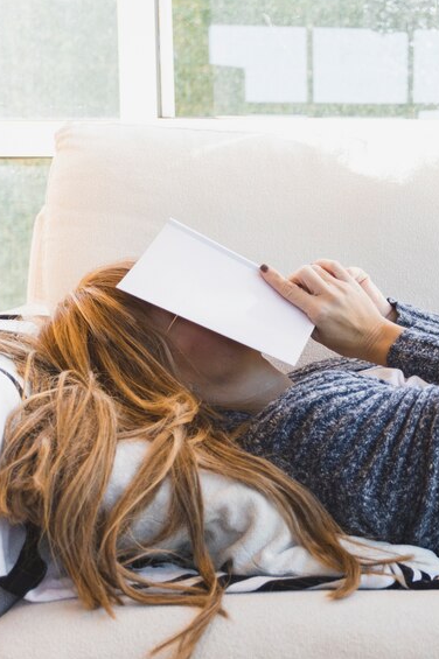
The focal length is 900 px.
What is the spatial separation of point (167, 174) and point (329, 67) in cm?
85

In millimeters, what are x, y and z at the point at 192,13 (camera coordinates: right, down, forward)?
(-62, -714, 2026)

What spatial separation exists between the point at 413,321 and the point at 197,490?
0.46 metres

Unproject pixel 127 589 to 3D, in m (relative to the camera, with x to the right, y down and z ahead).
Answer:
(-0.08, 0.23, 0.82)

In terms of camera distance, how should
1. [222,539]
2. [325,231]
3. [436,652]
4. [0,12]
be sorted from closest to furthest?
[436,652], [222,539], [325,231], [0,12]

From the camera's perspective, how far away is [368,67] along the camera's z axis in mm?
2040

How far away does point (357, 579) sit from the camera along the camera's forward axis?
84 centimetres

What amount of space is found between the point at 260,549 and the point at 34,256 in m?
0.79

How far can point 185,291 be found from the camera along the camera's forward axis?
1021 mm

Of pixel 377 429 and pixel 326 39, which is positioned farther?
pixel 326 39

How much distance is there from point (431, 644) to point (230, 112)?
152 cm

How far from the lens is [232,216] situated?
1.32 m

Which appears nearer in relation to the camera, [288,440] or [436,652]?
[436,652]

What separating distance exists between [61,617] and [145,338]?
1.19ft

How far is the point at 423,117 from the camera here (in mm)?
2061

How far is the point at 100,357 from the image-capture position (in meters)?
1.03

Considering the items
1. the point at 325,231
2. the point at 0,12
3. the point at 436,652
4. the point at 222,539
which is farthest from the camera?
the point at 0,12

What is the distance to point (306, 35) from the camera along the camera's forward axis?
2.02m

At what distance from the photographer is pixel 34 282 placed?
151cm

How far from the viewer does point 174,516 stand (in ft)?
2.89

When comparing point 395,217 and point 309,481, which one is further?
point 395,217

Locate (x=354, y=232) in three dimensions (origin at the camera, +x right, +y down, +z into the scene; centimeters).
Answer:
(20, -14, 133)

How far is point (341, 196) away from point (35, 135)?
920 millimetres
